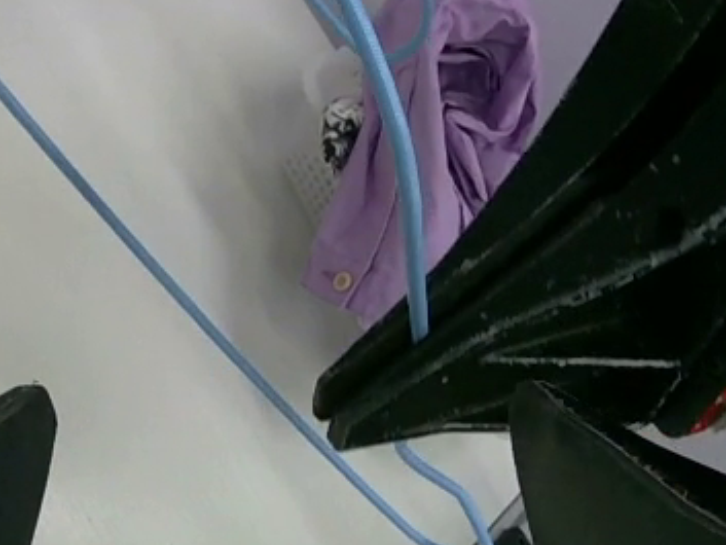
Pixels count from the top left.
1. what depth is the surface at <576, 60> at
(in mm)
roughly 782 millimeters
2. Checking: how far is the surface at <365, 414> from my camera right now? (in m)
roughly 0.174 meters
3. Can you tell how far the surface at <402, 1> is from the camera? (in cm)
roughly 62.4 centimeters
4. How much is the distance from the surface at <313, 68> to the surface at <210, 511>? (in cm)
roughly 36.0 centimeters
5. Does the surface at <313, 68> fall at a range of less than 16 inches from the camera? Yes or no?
no
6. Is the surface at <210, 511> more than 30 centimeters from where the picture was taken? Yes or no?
yes
